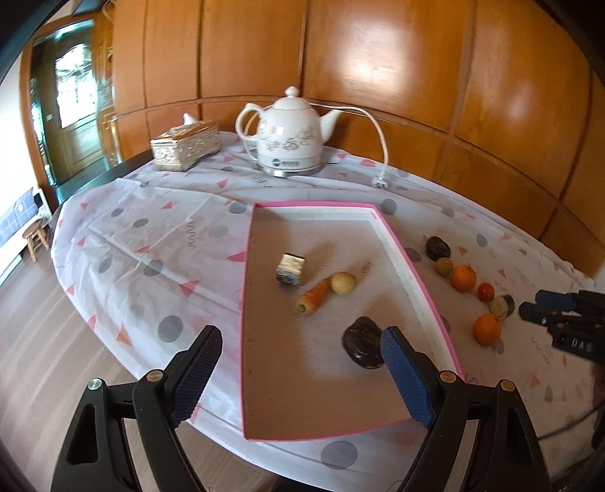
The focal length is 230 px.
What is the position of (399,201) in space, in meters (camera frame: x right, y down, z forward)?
(0.182, -0.115, 0.391)

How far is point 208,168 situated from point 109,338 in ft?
1.440

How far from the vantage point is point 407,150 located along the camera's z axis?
47.7 centimetres

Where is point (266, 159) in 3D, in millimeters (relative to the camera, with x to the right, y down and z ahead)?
(-75, -226, 468)

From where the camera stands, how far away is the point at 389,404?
0.166 m

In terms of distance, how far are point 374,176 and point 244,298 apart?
1.484 feet

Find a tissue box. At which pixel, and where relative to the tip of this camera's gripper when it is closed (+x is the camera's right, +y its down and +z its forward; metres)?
[185,145], offset (-0.285, -0.327, 0.343)

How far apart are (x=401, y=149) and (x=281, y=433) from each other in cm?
59.3

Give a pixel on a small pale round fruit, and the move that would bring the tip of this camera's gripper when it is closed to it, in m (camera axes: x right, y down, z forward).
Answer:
(343, 283), offset (0.045, -0.015, 0.109)

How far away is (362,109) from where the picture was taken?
42.8 centimetres

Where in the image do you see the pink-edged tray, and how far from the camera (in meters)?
(397, 246), 0.282 meters

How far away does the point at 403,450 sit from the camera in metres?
0.137

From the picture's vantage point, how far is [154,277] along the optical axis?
25.3 cm

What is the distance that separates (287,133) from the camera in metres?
0.415

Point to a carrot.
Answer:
[313, 297]

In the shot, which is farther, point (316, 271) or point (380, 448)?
point (316, 271)

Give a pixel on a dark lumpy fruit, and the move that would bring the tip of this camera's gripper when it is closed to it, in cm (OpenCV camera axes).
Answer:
[363,341], offset (5.3, 3.0, 5.1)

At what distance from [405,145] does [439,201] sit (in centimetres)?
15.9

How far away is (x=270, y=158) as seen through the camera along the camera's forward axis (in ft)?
1.511

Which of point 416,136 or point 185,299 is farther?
point 416,136

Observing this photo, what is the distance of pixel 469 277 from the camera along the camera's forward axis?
0.258 metres

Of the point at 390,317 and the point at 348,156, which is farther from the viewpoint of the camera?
the point at 348,156

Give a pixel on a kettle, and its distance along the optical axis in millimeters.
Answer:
[291, 132], 414 millimeters
